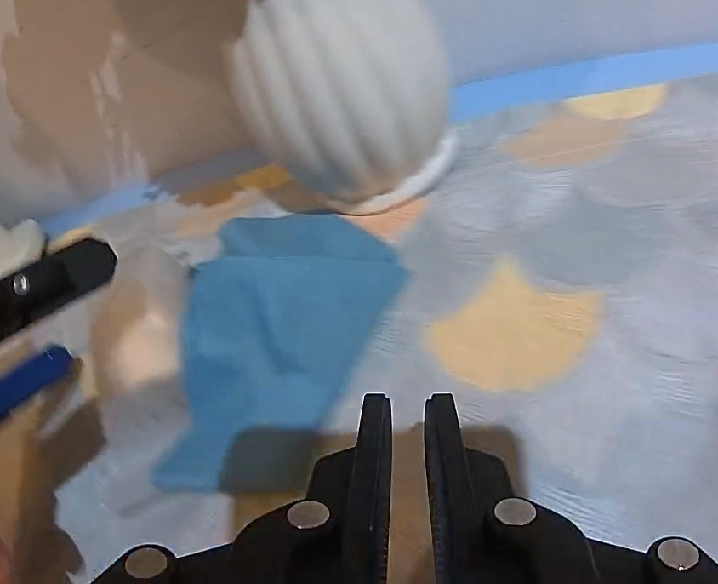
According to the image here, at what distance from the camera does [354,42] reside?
169mm

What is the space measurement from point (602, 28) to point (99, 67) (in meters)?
0.308

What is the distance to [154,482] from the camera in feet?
0.630

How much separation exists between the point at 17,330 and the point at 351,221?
146 mm

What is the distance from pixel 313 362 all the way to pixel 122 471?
101 millimetres

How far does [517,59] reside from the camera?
0.835 ft

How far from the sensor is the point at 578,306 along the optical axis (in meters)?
0.162

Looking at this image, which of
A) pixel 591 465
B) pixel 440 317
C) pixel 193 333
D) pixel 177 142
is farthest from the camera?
pixel 177 142

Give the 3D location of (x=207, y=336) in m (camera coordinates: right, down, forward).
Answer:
(-0.062, 0.018, 0.208)

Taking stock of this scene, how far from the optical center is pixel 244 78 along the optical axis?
0.606ft

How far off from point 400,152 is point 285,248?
0.068m

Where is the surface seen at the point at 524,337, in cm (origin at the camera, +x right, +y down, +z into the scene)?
(5.3, 1.5, 16.4)

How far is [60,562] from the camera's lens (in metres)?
0.186

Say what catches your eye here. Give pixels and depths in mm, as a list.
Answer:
- bag (139,329): 203 mm
- blue cloth (284,320): 204 mm

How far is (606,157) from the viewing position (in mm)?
194

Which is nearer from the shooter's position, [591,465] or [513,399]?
[591,465]

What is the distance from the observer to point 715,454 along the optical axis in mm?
116

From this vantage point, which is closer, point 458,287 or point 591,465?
point 591,465
